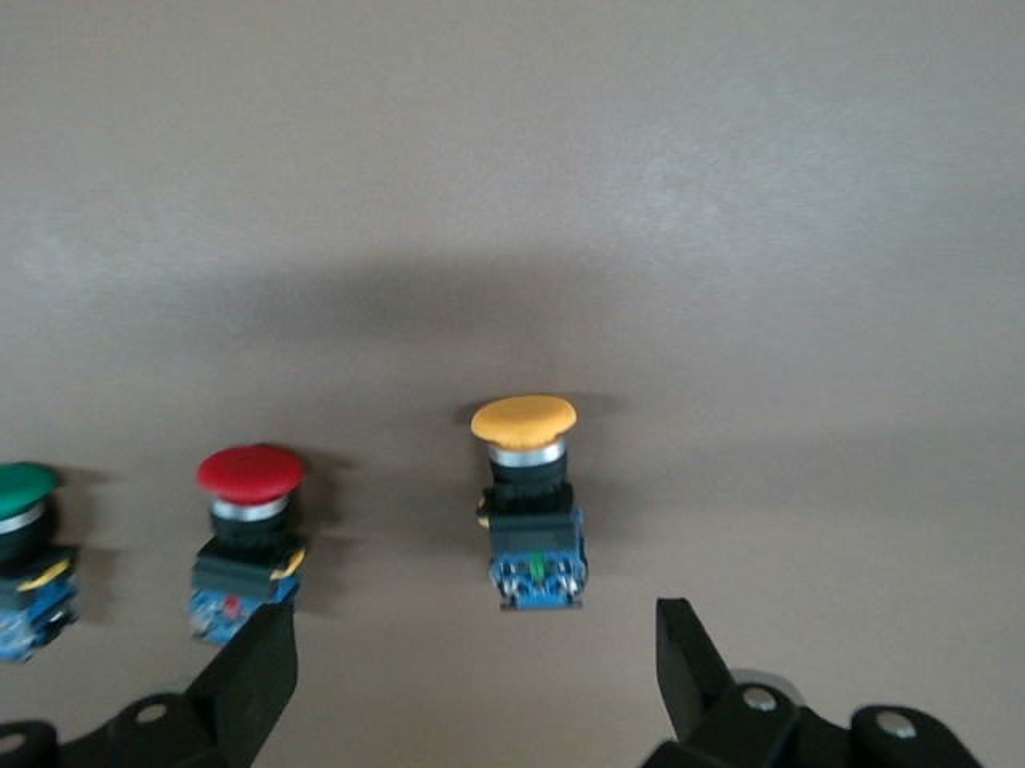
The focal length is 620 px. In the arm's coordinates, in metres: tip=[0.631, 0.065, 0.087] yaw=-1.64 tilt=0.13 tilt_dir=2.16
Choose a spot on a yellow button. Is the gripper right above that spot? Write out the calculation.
Yellow button: at (529, 498)
Going straight down, the gripper lands at: (504, 509)
Offset right in the picture ≈ 0.010 m
Offset up in the picture ≈ 0.005 m
Picture right, in the arm's axes = (cos(yaw), sin(yaw)) = (cos(-1.64), sin(-1.64)) = (-0.069, -0.998)
Picture up, in the arm's axes = (-sin(yaw), cos(yaw)) = (0.998, -0.069)
Move = offset right × picture right + offset up × picture up = 0.010 × (-0.069, -0.998) + 0.005 × (0.998, -0.069) = (0.004, -0.010) m
New position = tip + move = (0.631, 0.065) + (0.004, -0.010) = (0.635, 0.055) m
Length of the move = √(0.004² + (-0.010)²) = 0.011 m
Lined up (within 0.02 m)? 0.011 < 0.02, so yes
